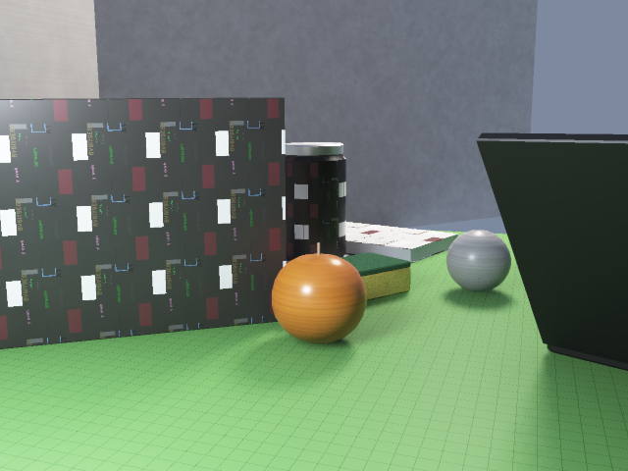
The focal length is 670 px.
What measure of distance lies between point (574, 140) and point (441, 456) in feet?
0.645

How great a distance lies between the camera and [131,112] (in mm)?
552

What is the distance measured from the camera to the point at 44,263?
54.8 cm

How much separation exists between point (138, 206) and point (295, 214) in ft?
1.048

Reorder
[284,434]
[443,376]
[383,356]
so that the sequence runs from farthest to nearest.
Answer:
1. [383,356]
2. [443,376]
3. [284,434]

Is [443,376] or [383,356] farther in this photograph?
[383,356]

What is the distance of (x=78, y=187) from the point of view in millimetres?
547

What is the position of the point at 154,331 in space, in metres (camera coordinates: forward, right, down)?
(0.589, -0.141, 0.085)

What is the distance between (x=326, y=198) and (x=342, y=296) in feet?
1.083

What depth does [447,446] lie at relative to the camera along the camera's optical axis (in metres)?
0.395

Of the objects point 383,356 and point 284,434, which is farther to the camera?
point 383,356

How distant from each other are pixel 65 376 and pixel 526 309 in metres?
0.433

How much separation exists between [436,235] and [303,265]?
1.515 ft

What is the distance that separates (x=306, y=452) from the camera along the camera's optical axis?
0.385 meters

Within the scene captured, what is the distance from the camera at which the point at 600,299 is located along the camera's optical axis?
18.90 inches

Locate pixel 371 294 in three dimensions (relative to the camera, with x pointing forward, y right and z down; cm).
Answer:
(69.8, 5.9, 6.1)

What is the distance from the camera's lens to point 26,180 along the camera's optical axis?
533 millimetres

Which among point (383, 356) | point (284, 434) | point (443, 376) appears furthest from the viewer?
point (383, 356)

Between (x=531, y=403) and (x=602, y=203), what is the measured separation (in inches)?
5.48

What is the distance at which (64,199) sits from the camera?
0.545 m

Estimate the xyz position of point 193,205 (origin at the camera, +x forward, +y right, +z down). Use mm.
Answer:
(582, -105, -26)

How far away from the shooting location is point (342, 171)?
2.848 feet
